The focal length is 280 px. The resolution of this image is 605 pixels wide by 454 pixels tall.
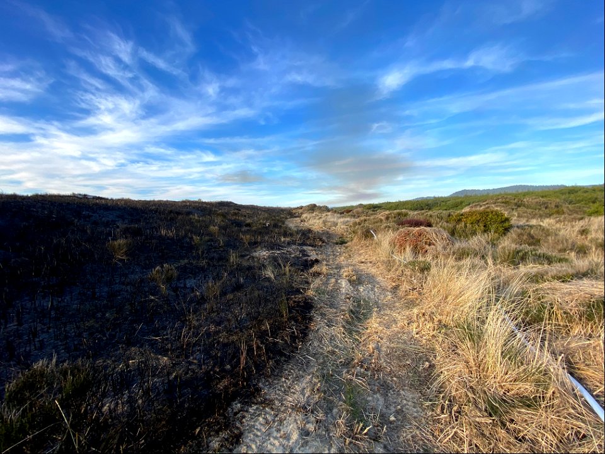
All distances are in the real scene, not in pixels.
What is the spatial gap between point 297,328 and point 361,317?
130 cm

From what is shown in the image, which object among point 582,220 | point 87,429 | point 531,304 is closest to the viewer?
point 87,429

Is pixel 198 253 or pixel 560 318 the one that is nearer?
pixel 560 318

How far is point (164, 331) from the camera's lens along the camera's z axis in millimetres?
4379

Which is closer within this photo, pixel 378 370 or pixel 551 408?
pixel 551 408

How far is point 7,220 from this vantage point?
878 centimetres

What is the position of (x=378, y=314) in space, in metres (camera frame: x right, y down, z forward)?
(1.44, 1.67, 5.23)

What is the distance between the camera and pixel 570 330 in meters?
3.43

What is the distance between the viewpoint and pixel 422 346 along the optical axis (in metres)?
4.06

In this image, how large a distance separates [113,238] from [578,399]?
11.4 m

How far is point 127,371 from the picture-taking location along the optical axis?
332 centimetres

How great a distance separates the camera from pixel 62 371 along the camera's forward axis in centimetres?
314

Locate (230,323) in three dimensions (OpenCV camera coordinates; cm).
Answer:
(-122, 165, 469)

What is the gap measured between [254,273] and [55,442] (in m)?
5.37

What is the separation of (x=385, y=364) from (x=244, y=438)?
201cm

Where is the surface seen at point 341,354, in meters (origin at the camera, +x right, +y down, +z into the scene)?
(0.55, 1.83, 3.94)

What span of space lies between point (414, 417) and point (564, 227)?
4.05m

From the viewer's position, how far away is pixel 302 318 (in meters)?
5.08

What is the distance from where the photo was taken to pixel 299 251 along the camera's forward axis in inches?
439

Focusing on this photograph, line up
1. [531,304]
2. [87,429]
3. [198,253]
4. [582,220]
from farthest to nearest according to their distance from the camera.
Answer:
[198,253] > [531,304] > [582,220] > [87,429]

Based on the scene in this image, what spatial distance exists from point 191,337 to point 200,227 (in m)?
10.1

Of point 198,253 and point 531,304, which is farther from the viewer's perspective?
point 198,253

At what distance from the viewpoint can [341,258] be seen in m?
10.3
